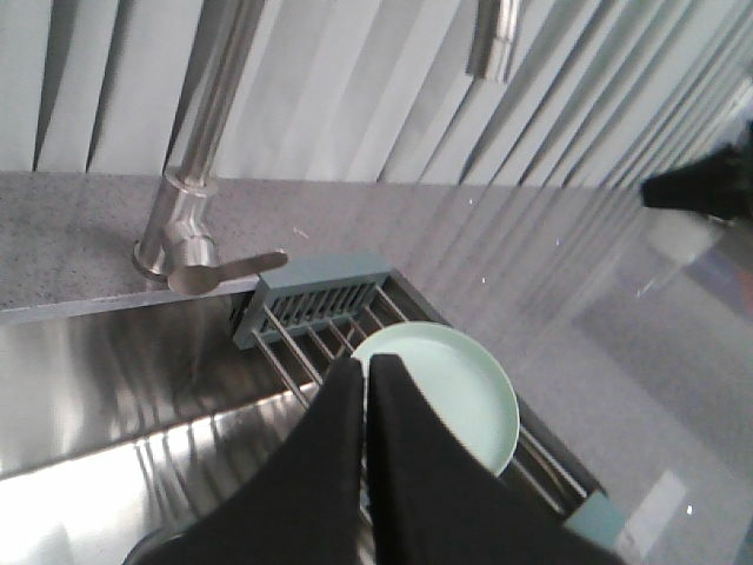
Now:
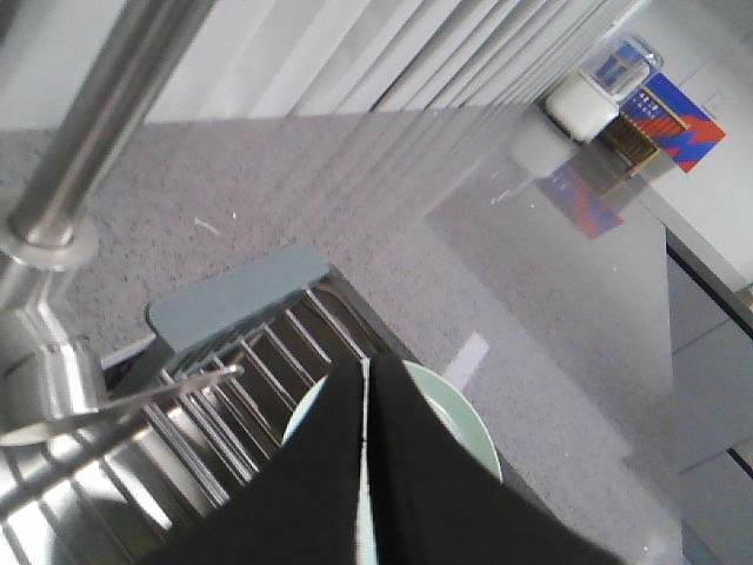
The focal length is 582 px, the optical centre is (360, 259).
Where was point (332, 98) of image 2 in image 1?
[412, 168]
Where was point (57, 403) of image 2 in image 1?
[193, 259]
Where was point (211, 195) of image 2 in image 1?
[308, 218]
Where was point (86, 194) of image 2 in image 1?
[210, 156]
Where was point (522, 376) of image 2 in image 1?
[575, 363]
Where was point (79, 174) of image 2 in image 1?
[206, 143]
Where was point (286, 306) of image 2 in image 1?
[361, 299]
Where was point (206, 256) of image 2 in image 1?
[299, 246]
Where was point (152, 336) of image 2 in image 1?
[257, 278]
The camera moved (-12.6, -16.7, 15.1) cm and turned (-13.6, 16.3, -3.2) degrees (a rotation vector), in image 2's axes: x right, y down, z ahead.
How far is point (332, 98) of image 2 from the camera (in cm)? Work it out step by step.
In image 1: (412, 168)
Lens distortion: small
Without the rotation = (412, 168) rotated by (13.6, -16.3, 3.2) degrees = (252, 13)
Parallax in y = 13 - 98 = -85 px
Pixels from centre = 13 - 259 = -246 px
Depth = (focal length * move down - pixels from centre * move ahead) / parallax = (582 * (-16.7) - (-246) * 15.1) / (-85) = (-9719.4 - (-3714.6)) / (-85) = -6004.8 / (-85) = 70.6 cm
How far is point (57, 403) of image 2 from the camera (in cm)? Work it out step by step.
In image 1: (193, 259)
Lens distortion: small
Without the rotation = (193, 259) rotated by (13.6, -16.3, 3.2) degrees = (-14, 91)
Parallax in y = 91 - 403 = -312 px
Pixels from centre = 91 - 259 = -168 px
Depth = (focal length * move down - pixels from centre * move ahead) / parallax = (582 * (-16.7) - (-168) * 15.1) / (-312) = (-9719.4 - (-2536.8)) / (-312) = -7182.6 / (-312) = 23.0 cm
